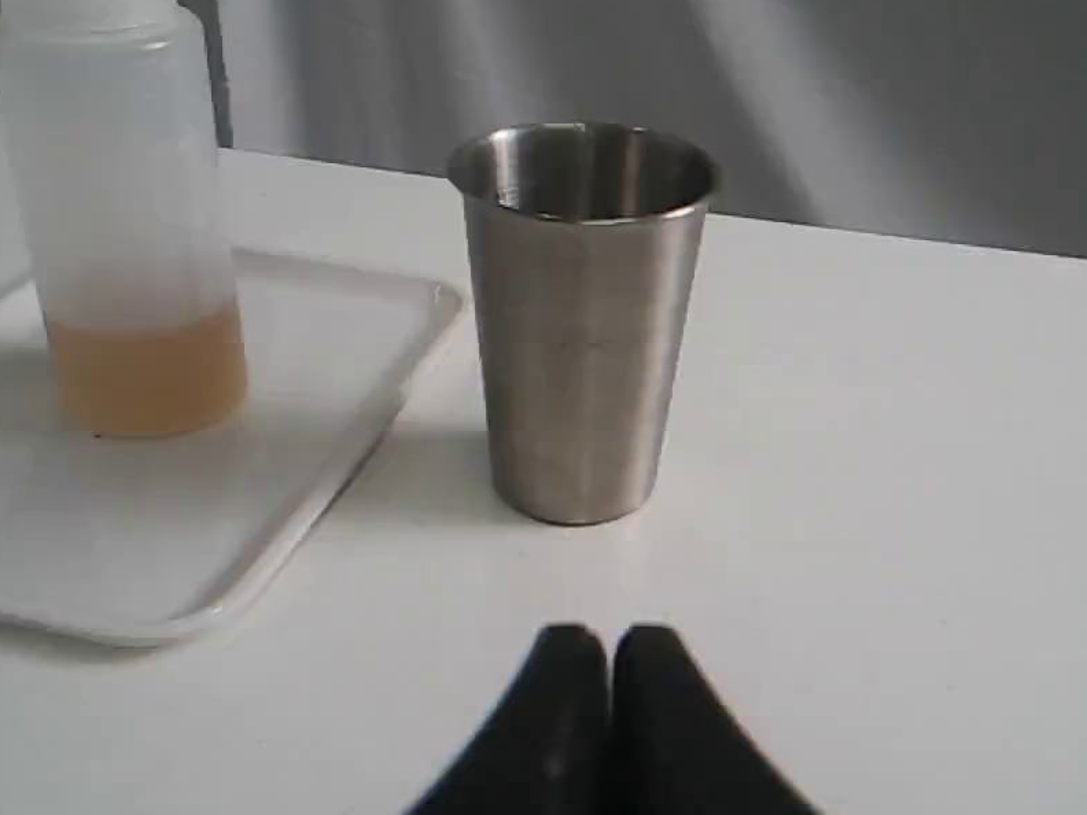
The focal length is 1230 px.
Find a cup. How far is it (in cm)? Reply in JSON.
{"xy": [578, 320], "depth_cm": 41.1}
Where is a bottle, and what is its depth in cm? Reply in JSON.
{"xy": [122, 225], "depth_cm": 43.2}
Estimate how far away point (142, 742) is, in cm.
35.1
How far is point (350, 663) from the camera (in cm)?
38.6
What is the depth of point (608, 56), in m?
1.299
